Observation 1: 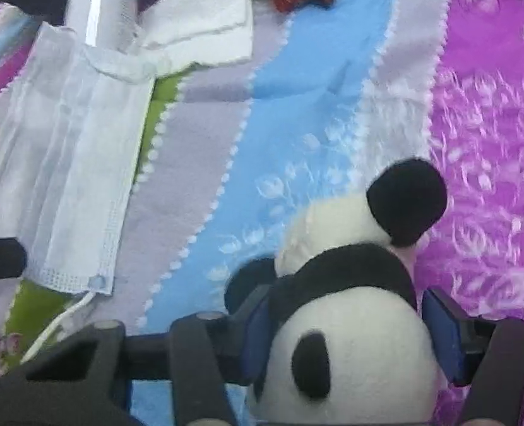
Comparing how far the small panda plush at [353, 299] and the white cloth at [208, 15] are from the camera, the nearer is the small panda plush.
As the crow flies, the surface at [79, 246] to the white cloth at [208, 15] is 21.4 centimetres.
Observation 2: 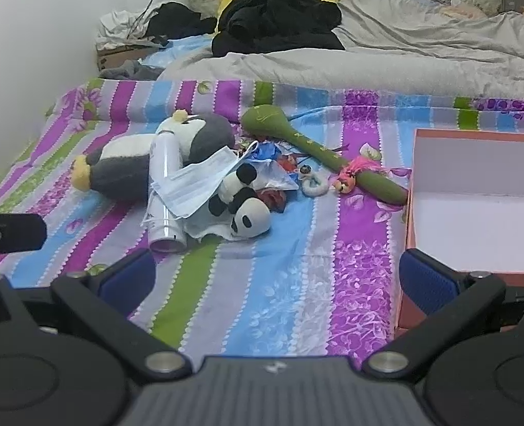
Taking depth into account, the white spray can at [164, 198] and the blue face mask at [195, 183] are 5.8 centimetres apart.
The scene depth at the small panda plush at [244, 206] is 55.6 centimetres.
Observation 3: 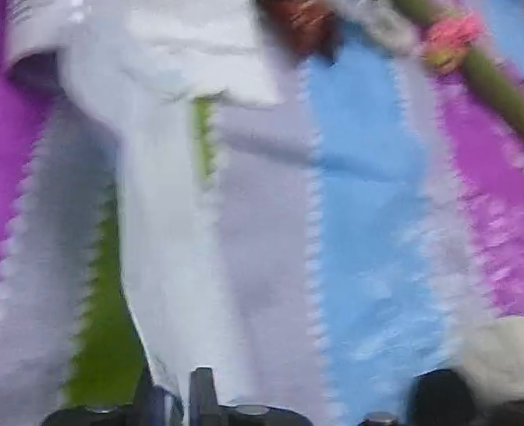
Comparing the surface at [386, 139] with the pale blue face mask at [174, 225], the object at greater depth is the surface at [386, 139].
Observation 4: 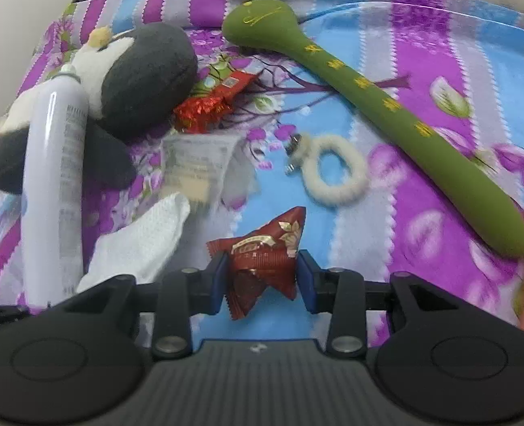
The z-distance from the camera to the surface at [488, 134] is 20.7 centimetres.
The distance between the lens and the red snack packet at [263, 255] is 14.6 centimetres.
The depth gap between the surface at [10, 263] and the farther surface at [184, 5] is 13.7 centimetres.
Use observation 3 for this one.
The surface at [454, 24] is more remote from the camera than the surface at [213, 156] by 16.4 centimetres.
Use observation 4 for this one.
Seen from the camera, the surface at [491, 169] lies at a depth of 18.7 centimetres.
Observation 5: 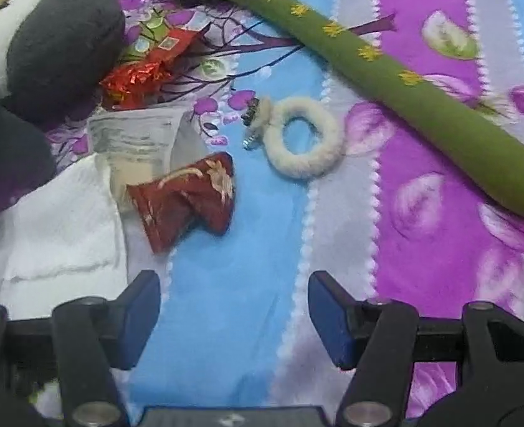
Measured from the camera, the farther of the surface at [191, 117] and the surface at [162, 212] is the surface at [191, 117].
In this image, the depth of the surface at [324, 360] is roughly 21.9 centimetres.
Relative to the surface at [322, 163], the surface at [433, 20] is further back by 5.0 centimetres.
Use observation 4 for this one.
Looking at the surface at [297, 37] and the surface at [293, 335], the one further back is the surface at [297, 37].
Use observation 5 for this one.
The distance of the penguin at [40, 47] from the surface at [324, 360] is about 28.9 centimetres.
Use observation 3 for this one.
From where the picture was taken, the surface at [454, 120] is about 41.8 centimetres away.
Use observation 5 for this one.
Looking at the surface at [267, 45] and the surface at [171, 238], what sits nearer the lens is the surface at [171, 238].
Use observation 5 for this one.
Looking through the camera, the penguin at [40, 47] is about 30.2 centimetres away.
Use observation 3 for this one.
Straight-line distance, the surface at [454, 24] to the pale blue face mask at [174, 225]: 36.6 centimetres.
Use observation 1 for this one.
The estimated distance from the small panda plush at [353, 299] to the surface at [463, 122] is 15.9 centimetres.
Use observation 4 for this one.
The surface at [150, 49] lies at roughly 25.0 centimetres from the camera.
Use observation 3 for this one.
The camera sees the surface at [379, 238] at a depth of 29.9 centimetres.
